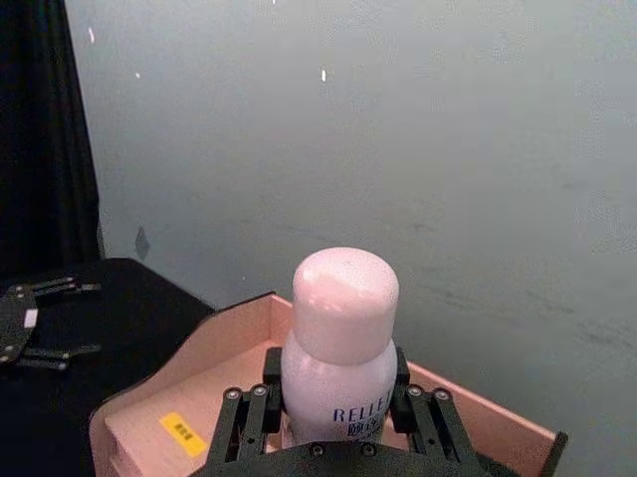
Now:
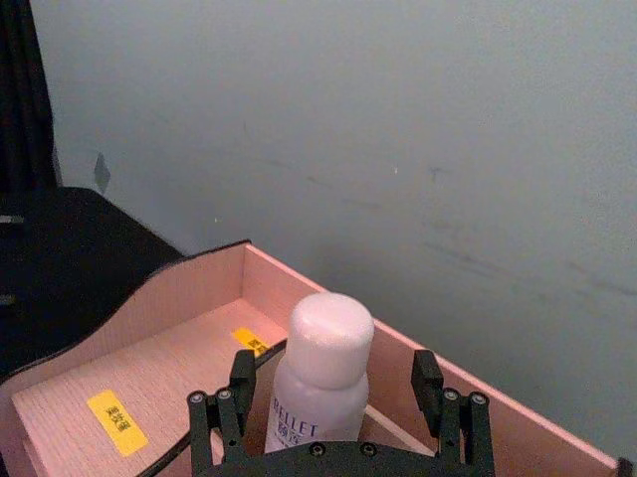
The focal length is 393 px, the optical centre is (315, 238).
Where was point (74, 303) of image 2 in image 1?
[128, 356]
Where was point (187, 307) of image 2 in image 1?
[228, 348]
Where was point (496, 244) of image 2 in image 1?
[470, 281]
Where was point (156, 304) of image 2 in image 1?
[205, 345]
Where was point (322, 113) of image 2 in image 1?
[327, 187]
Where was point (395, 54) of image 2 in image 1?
[378, 141]
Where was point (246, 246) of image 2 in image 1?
[272, 297]
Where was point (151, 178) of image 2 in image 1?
[187, 245]
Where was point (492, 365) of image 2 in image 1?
[482, 383]
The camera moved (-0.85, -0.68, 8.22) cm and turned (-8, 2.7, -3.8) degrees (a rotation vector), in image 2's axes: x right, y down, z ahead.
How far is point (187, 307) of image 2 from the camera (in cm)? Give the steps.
Match in image 1: (228, 348)
Lens distortion: small
Corrected for the turn = (228, 348) rotated by (8, -2.7, 3.8) degrees = (206, 285)
Shift in y = 285 - 307 = -22 px
Pixels from centre = 285 - 238 = 47 px
Depth = (focal length * move down - pixels from centre * move ahead) / shift = (393 * (-0.68) - 47 * 8.22) / (-22) = (-267.24 - 386.34) / (-22) = -653.58 / (-22) = 29.7 cm
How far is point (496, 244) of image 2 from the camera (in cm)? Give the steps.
Match in image 1: (470, 281)
Lens distortion: small
Corrected for the turn = (470, 281) rotated by (8, -2.7, 3.8) degrees = (447, 235)
Shift in x = 447 - 496 = -49 px
Pixels from centre = 447 - 315 = 132 px
Depth = (focal length * move right - pixels from centre * move ahead) / shift = (393 * (-0.85) - 132 * 8.22) / (-49) = (-334.05 - 1085.04) / (-49) = -1419.09 / (-49) = 29.0 cm
